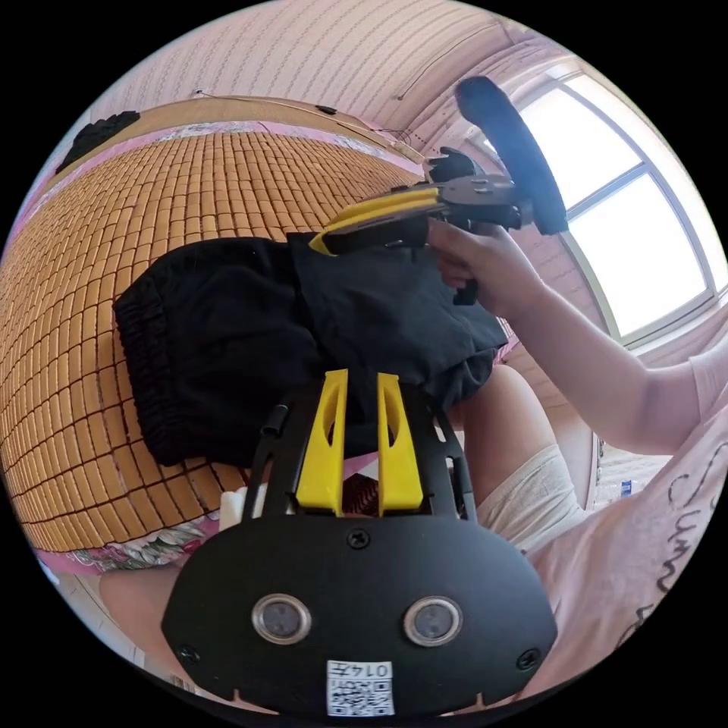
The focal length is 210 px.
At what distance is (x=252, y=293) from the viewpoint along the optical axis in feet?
0.801

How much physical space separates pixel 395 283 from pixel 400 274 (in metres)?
0.039

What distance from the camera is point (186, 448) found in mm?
169

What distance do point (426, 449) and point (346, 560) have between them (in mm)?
49

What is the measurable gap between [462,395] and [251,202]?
1.787ft

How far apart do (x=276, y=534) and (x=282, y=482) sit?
0.020m

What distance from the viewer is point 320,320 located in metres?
0.275

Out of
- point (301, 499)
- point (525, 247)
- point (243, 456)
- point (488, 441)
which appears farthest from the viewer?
point (525, 247)

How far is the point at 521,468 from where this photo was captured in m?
0.307

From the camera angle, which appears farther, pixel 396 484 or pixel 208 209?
pixel 208 209

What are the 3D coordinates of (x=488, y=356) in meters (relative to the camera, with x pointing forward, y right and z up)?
(0.383, 0.245, 0.030)

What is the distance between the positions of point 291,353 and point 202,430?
0.132 m

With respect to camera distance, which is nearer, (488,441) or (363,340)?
(363,340)

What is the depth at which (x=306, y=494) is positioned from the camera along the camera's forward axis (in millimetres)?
61

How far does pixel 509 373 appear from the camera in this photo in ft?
1.615

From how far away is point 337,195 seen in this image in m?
0.444

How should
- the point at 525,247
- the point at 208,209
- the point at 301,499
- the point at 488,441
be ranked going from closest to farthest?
the point at 301,499, the point at 208,209, the point at 488,441, the point at 525,247

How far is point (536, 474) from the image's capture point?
0.930ft

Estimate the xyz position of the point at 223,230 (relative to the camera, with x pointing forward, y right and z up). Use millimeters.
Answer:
(265, -239, 237)

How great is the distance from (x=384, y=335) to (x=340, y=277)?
11.6 cm

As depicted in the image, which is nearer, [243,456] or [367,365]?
[243,456]

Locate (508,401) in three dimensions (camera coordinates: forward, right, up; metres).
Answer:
(0.425, 0.328, -0.068)

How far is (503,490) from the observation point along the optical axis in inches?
11.81
